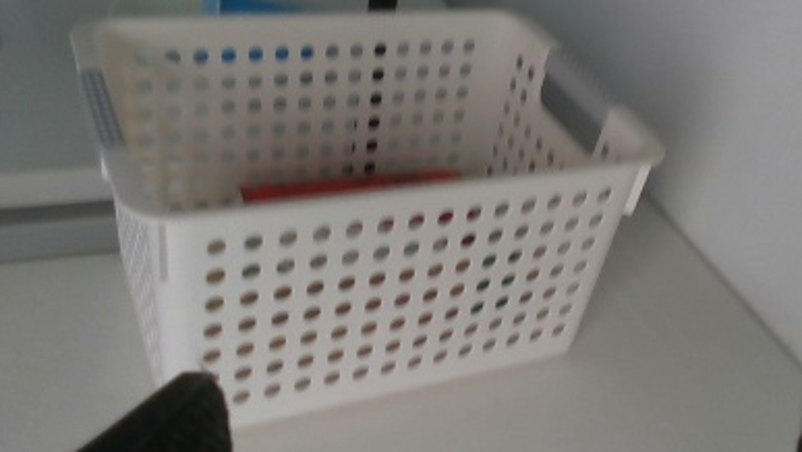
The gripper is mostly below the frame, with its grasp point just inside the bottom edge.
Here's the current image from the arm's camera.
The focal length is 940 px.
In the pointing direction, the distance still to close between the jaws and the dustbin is 0.298 metres.
